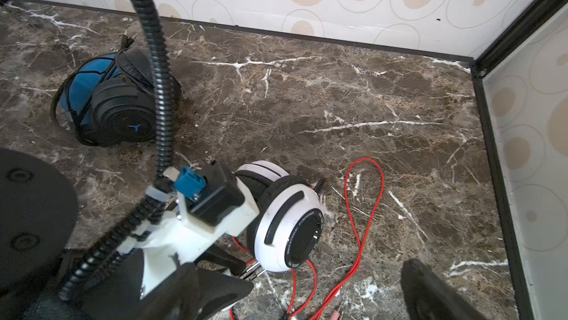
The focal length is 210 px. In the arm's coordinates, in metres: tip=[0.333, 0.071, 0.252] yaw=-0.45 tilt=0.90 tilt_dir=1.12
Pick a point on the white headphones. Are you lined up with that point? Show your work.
White headphones: pixel (283, 233)
Going straight down, the gripper lands at: (298, 261)
Gap right in the picture ≈ -0.015 m
Gap up in the picture ≈ 0.025 m
Picture right, in the arm's axes = (cos(yaw), sin(yaw)) = (cos(-0.45), sin(-0.45)) = (0.900, -0.435)
Picture up, in the arm's axes = (-sin(yaw), cos(yaw)) = (0.435, 0.900)
Move = gap right × picture right + gap up × picture up = -0.015 × (0.900, -0.435) + 0.025 × (0.435, 0.900) = (-0.003, 0.029) m
New position = tip + move = (0.333, 0.071) + (-0.003, 0.029) = (0.330, 0.100) m
Distance to move = √((-0.003)² + 0.029²) = 0.029 m
Lined up (within 0.02 m)? 0.029 ≥ 0.02, so no
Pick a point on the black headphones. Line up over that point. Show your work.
Black headphones: pixel (105, 96)
Going straight down, the gripper lands at: (298, 261)
Gap right in the picture ≈ -0.272 m
Gap up in the picture ≈ 0.198 m
Picture right, in the arm's axes = (cos(yaw), sin(yaw)) = (cos(-0.45), sin(-0.45)) = (0.900, -0.435)
Picture up, in the arm's axes = (-sin(yaw), cos(yaw)) = (0.435, 0.900)
Move = gap right × picture right + gap up × picture up = -0.272 × (0.900, -0.435) + 0.198 × (0.435, 0.900) = (-0.159, 0.297) m
New position = tip + move = (0.333, 0.071) + (-0.159, 0.297) = (0.174, 0.368) m
Distance to move = √((-0.159)² + 0.297²) = 0.337 m
Lined up before moving (within 0.02 m)? 0.337 ≥ 0.02, so no
